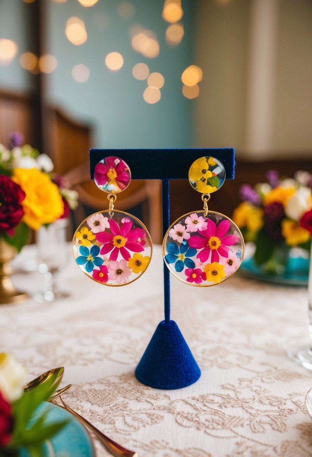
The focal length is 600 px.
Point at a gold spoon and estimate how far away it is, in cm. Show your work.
Position in the image: (44, 379)
Endpoints: (22, 388), (63, 371)
Size in pixels = √((63 − 22)² + (388 − 371)²) = 44 px
True size ≈ 3.0 cm
Distance from the camera = focal length × true size / size in pixels = 600 × 3.0 / 44 = 40.9 cm
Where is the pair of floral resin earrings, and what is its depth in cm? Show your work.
Position in the image: (182, 240)
Endpoints: (74, 235), (241, 235)
Size in pixels = 241 − 74 = 167 px
True size ≈ 11.3 cm
Distance from the camera = focal length × true size / size in pixels = 600 × 11.3 / 167 = 40.6 cm
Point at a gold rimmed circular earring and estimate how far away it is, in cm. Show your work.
Position in the image: (203, 234)
Endpoints: (201, 285), (208, 156)
Size in pixels = √((208 − 201)² + (285 − 156)²) = 129 px
True size ≈ 8.7 cm
Distance from the camera = focal length × true size / size in pixels = 600 × 8.7 / 129 = 40.5 cm
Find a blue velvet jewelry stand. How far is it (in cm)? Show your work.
Position in the image: (166, 336)
Endpoints: (163, 149), (168, 387)
Size in pixels = √((168 − 163)² + (387 − 149)²) = 238 px
True size ≈ 16.4 cm
Distance from the camera = focal length × true size / size in pixels = 600 × 16.4 / 238 = 41.3 cm
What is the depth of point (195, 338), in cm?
49.5
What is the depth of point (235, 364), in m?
0.45
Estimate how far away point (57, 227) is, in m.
0.60
